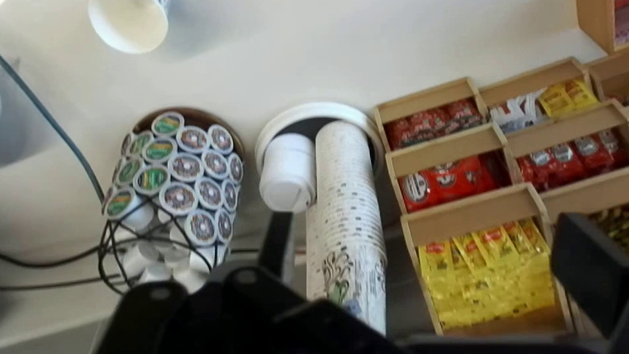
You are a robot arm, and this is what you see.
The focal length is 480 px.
viewer distance to the point at (x=51, y=271): 103.8 cm.
viewer distance to the point at (x=41, y=62): 73.5 cm.
viewer distance to the point at (x=349, y=22): 70.5 cm.
viewer distance to the point at (x=313, y=24): 70.6 cm.
